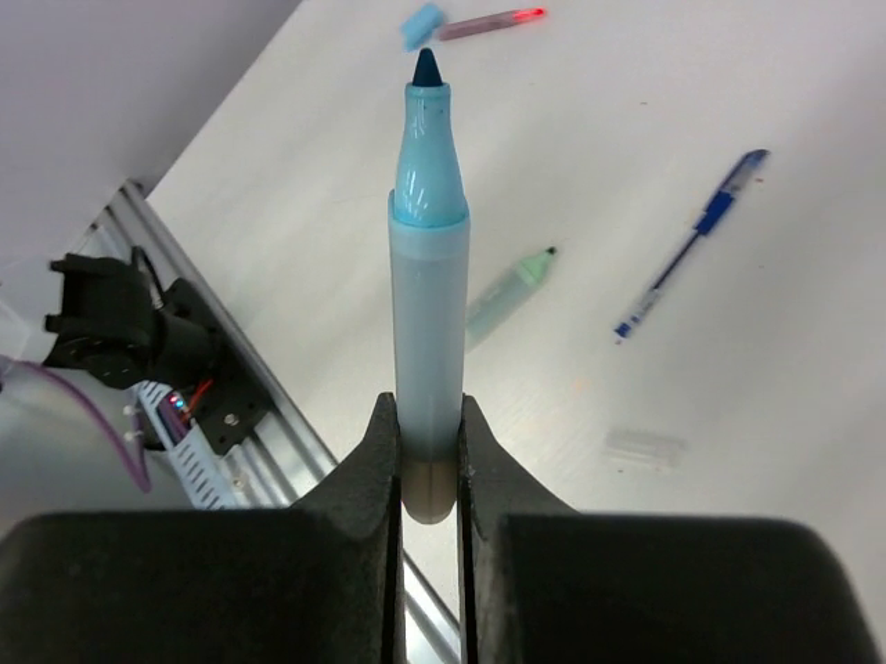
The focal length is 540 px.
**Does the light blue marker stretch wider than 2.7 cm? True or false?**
false

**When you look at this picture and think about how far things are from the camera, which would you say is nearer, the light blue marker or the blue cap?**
light blue marker

